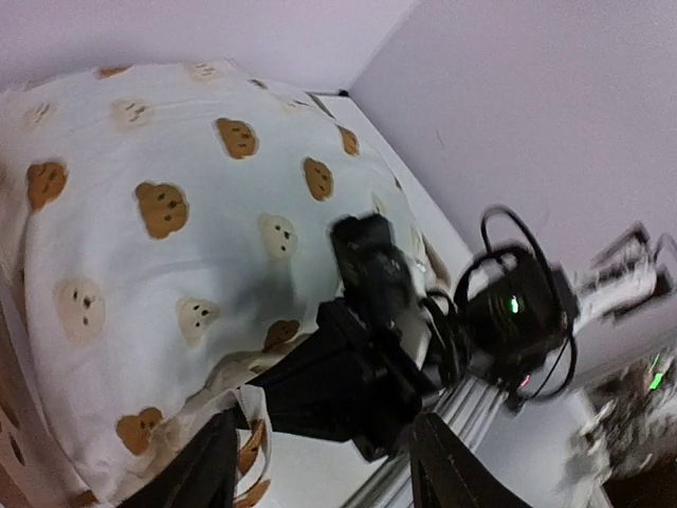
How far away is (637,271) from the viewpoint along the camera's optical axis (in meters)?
0.31

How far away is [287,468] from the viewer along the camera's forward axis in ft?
1.19

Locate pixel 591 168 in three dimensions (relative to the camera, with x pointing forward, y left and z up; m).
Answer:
(0.639, -0.584, 0.175)

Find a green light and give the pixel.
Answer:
[515, 305]

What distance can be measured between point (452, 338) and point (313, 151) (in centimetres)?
19.3

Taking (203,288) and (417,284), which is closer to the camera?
(417,284)

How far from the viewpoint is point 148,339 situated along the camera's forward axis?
0.592 ft

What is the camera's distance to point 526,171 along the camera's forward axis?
0.75 meters

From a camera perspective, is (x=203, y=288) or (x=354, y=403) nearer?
(x=354, y=403)

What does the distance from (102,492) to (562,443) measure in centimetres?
92.7

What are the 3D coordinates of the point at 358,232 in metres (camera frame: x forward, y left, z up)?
(0.162, -0.013, 0.007)

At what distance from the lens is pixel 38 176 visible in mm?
171

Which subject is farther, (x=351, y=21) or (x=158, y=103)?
(x=351, y=21)

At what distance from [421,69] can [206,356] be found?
87.7 cm

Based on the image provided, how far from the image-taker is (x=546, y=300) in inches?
7.61

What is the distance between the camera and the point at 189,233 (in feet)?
0.69

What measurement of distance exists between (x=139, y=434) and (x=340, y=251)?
0.16 m

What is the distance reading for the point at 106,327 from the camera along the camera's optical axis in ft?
0.54
